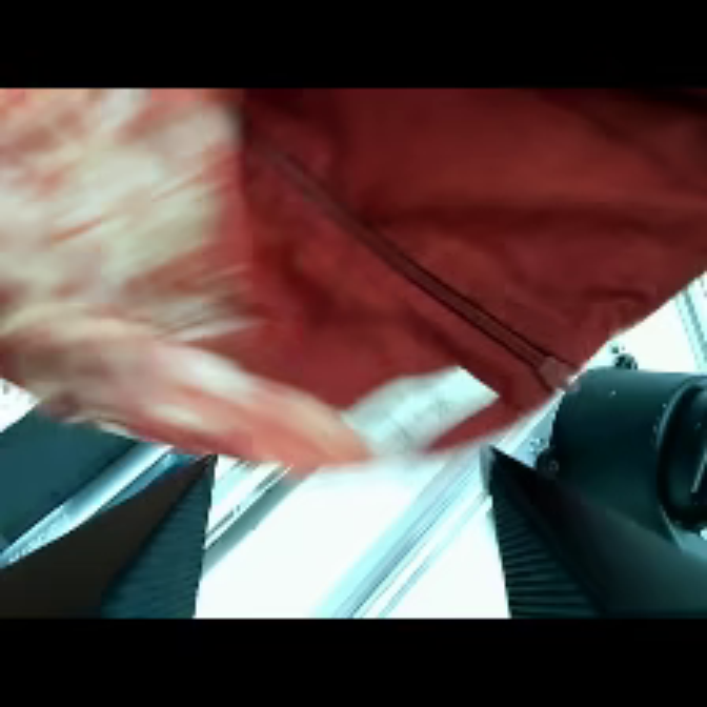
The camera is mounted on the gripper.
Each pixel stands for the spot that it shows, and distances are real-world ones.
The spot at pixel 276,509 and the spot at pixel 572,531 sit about 28 centimeters from each other.
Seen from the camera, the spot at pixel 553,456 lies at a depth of 48 centimeters.
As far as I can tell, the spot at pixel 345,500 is 39 centimeters from the camera.
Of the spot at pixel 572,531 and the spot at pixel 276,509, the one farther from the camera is the spot at pixel 276,509.
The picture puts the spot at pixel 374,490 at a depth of 40 centimeters.
